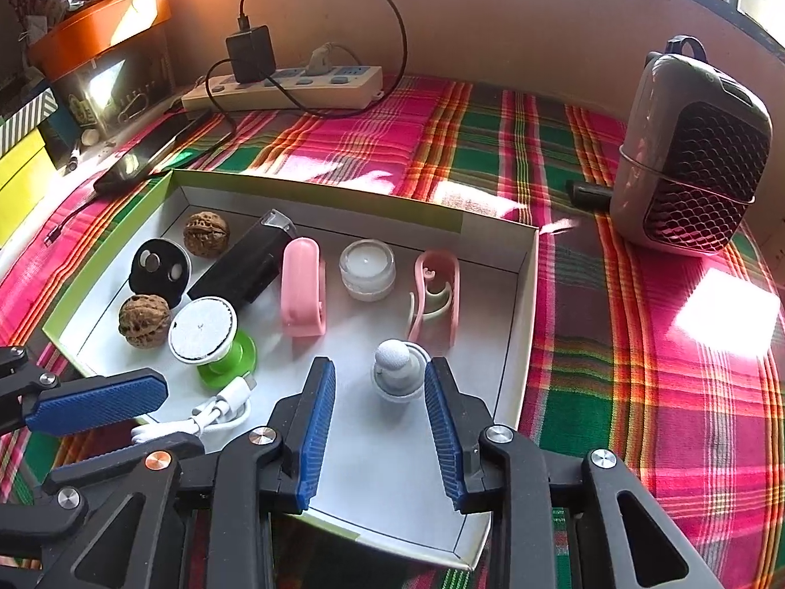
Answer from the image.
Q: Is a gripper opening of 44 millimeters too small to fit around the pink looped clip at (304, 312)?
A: no
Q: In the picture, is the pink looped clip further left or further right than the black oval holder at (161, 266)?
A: right
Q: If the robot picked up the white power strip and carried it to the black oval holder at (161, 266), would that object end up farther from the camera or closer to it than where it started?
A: closer
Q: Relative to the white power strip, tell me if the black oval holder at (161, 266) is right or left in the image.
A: left
